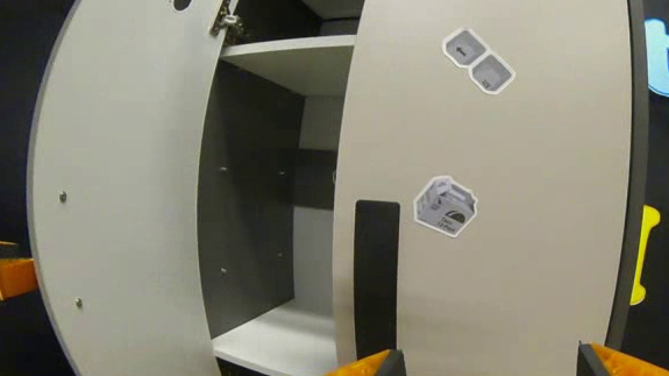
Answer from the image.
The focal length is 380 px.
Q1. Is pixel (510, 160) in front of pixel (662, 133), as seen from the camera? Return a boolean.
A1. true

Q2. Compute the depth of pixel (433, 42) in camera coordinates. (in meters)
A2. approx. 0.299 m

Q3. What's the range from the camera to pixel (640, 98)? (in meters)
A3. approx. 0.242 m

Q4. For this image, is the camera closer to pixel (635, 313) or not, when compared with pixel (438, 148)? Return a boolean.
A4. false

